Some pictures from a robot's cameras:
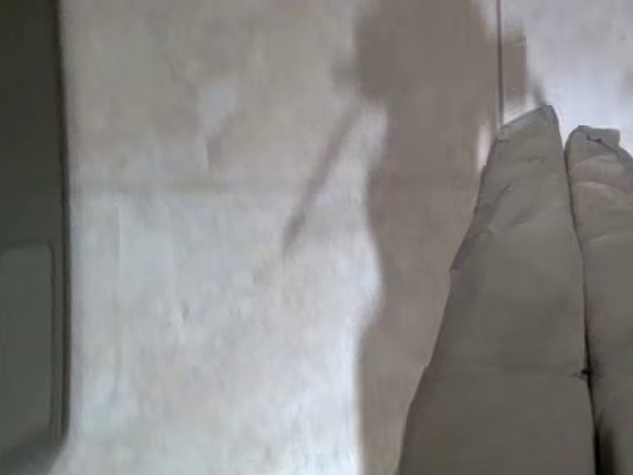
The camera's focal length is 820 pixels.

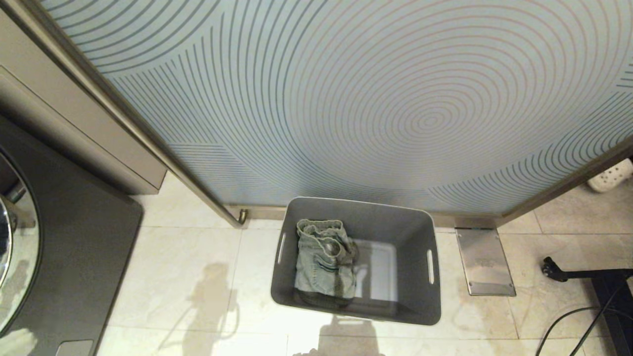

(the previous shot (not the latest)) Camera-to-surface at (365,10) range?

Around 0.736 m.

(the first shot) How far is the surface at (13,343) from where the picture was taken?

Around 0.752 m.

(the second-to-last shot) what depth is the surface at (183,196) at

Around 0.800 m.

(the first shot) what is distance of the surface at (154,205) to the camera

Around 0.809 m.

